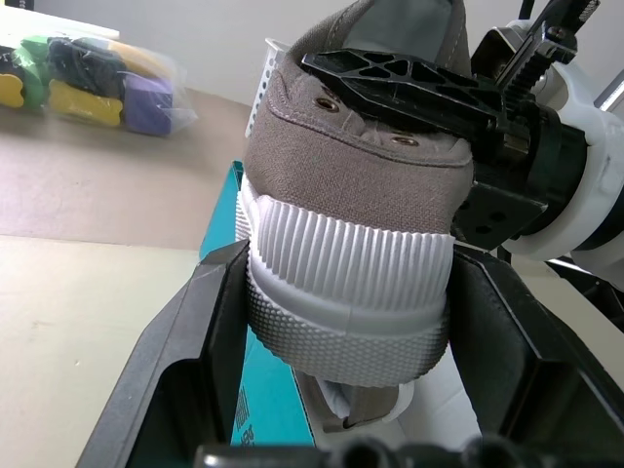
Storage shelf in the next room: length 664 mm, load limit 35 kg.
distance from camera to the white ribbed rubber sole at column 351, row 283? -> 0.074 m
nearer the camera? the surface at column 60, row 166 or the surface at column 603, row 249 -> The surface at column 603, row 249
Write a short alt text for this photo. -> A grey-brown shoe with a white toe is held by black grippers above an open teal box.
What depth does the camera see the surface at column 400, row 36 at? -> 0.125 m
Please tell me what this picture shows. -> Robot grippers hold a shoe over an open box, with a clear bag of colourful items on the pale surface behind.
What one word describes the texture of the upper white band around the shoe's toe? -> Ribbed
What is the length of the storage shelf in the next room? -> 664 mm
